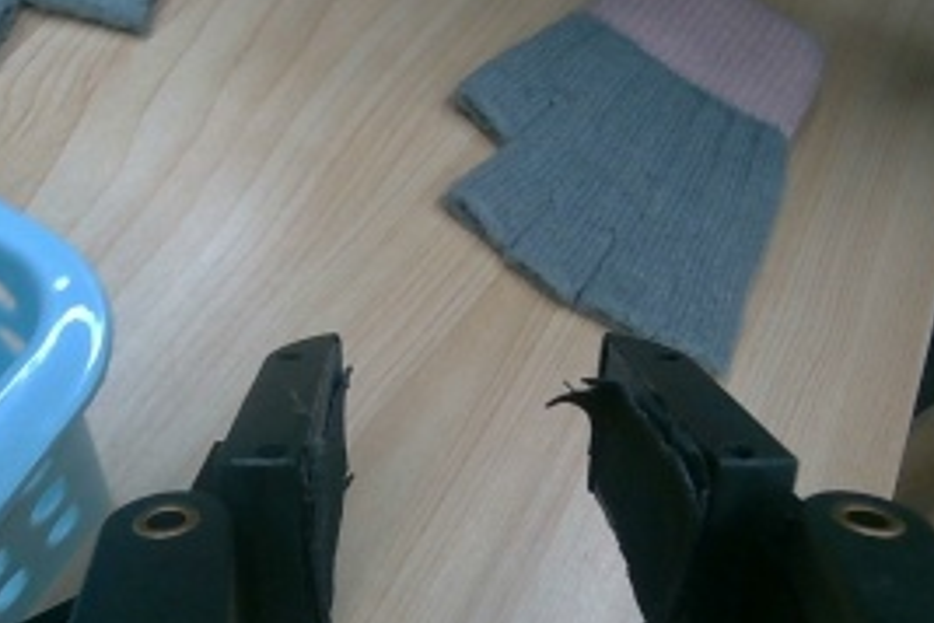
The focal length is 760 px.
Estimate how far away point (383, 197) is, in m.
0.224
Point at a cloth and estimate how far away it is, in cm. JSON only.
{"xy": [624, 194], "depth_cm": 23.6}
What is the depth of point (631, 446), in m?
0.094
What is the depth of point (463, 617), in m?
0.177
